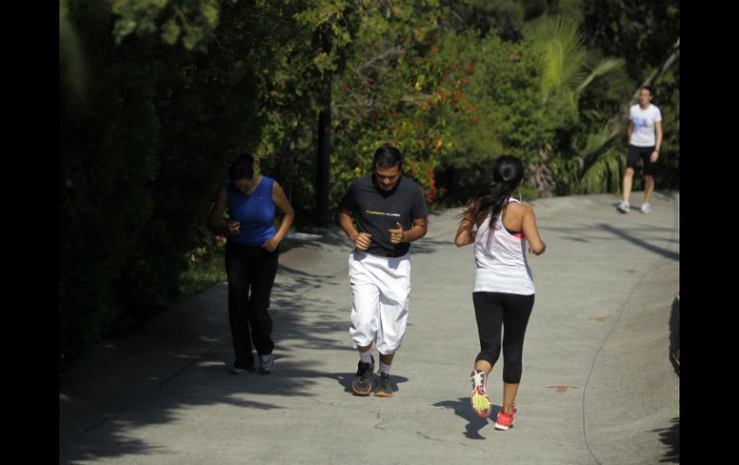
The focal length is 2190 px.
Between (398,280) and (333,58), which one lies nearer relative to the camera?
(398,280)

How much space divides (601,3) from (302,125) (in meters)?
19.1

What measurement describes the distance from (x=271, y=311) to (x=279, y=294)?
4.26ft

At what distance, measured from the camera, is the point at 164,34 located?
887cm

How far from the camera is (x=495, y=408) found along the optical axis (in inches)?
592

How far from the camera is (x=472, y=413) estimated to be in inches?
577

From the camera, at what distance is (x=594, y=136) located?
42850 mm

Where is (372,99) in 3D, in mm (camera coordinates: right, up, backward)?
(46, 1838, -30125)

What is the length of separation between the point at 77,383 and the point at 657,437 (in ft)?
13.8

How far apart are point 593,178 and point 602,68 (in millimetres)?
2719

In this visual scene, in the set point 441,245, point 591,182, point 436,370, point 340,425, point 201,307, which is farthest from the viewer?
point 591,182

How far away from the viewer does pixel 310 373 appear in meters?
16.6

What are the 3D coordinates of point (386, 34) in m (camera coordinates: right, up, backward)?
(0.23, 2.74, -30.13)

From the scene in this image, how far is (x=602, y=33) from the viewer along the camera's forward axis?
159 ft

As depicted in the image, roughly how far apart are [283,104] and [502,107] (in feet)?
42.7

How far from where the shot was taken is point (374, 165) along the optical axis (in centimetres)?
1506

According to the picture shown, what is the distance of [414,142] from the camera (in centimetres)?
2999

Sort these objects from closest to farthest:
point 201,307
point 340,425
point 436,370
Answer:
point 340,425 < point 436,370 < point 201,307

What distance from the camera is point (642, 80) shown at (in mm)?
46194

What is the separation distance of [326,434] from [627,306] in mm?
8528

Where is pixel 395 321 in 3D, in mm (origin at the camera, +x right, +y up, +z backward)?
(186, -630, -15430)

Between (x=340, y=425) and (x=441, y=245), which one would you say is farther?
(x=441, y=245)

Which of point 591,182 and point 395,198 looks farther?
point 591,182
